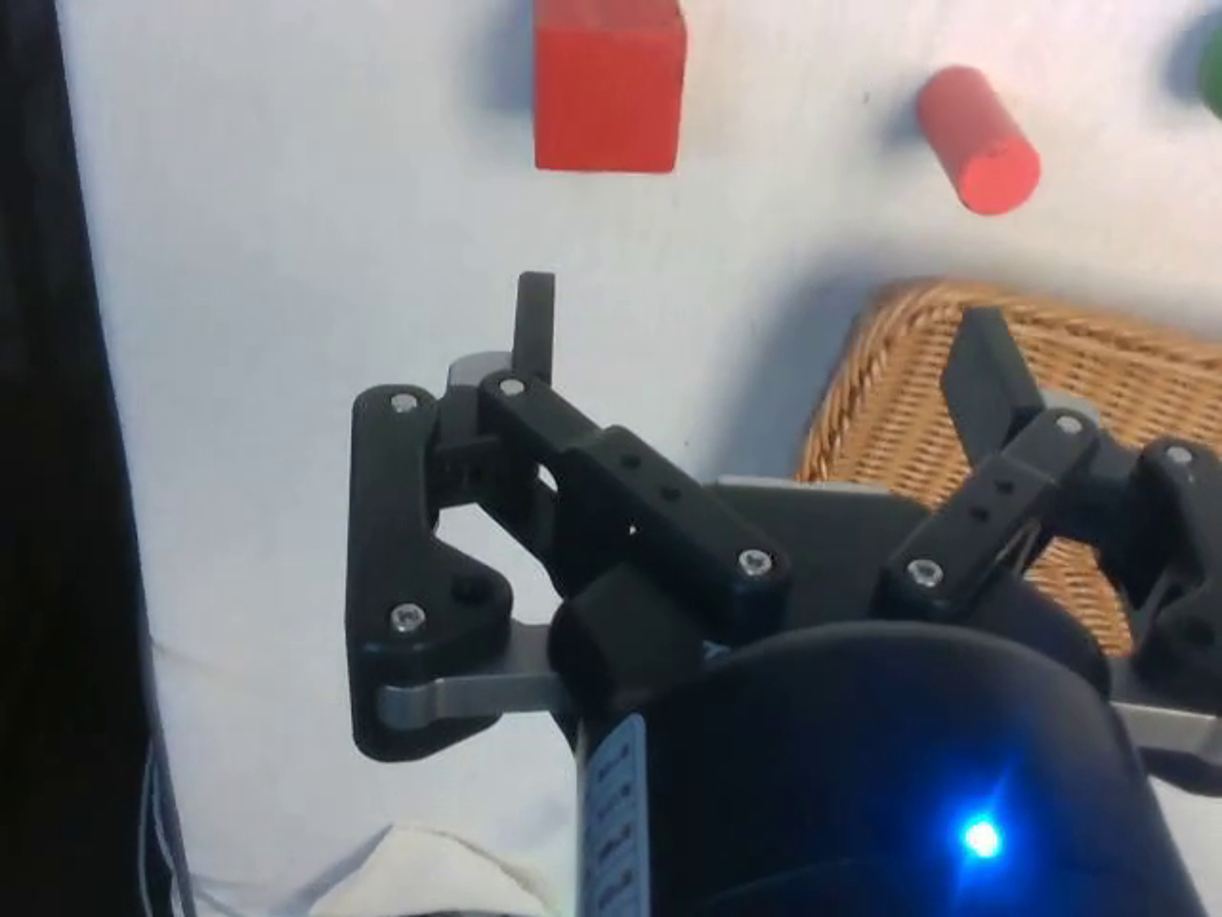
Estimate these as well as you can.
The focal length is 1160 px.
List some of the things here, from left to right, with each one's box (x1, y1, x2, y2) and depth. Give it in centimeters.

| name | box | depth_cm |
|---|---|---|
| white cloth | [309, 825, 561, 917] | 75.7 |
| red cube | [535, 0, 687, 172] | 37.7 |
| brown wicker basket | [798, 281, 1222, 655] | 53.5 |
| red cylinder | [918, 67, 1041, 216] | 39.7 |

